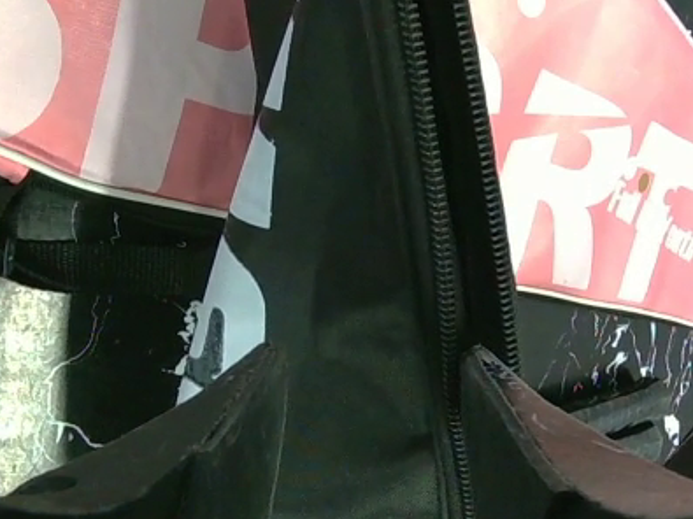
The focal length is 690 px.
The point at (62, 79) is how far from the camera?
~22.4 cm.
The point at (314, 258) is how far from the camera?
~17.7 cm.
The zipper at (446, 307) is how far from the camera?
~14.4 cm.
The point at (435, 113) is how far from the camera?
~14.4 cm.
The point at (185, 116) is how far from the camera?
~24.6 cm.
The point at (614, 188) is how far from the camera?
~37.3 cm.
